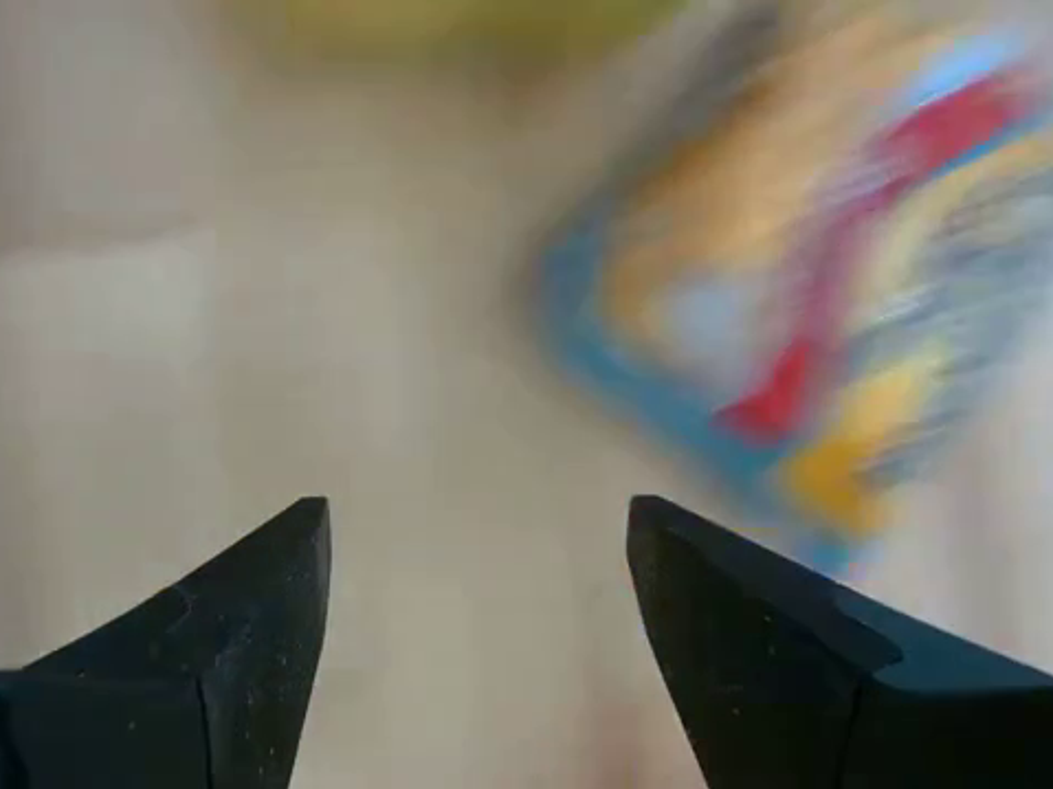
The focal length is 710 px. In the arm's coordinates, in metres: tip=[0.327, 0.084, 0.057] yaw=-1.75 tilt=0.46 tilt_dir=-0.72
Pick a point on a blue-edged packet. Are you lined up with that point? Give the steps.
Blue-edged packet: pixel (803, 286)
Spot straight below the gripper: (402, 484)
Error right in the image ~ 0.118 m
Error up in the image ~ 0.053 m
Image right, in the arm's axes = (cos(yaw), sin(yaw)) = (cos(-1.75), sin(-1.75)) = (-0.178, -0.984)
Image up, in the arm's axes = (-sin(yaw), cos(yaw)) = (0.984, -0.178)
Move = error right * image right + error up * image up = 0.118 * (-0.178, -0.984) + 0.053 * (0.984, -0.178) = (0.031, -0.126) m
Target = tip + move = (0.327, 0.084) + (0.031, -0.126) = (0.358, -0.042) m
Length of the move = sqrt(0.031**2 + (-0.126)**2) = 0.130 m
Lined up (within 0.02 m)? 0.130 >= 0.02, so no
